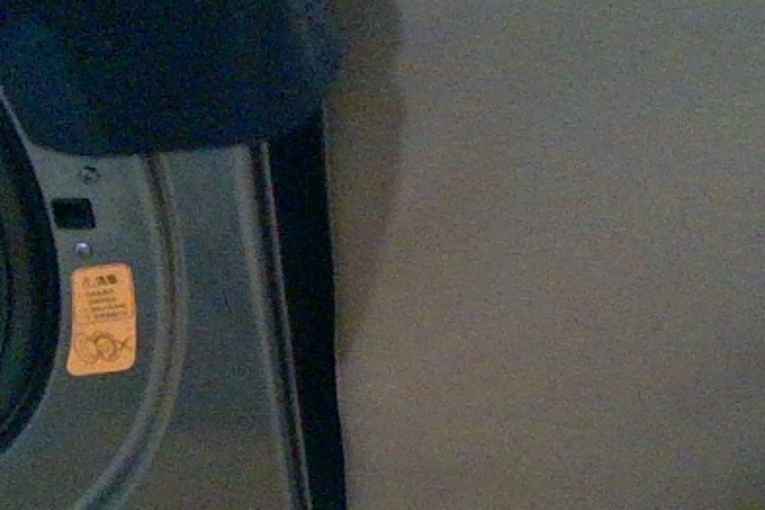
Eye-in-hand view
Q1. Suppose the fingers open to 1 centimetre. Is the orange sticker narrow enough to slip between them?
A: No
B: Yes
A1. A: No

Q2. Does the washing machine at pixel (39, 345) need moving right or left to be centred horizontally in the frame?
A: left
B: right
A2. B: right

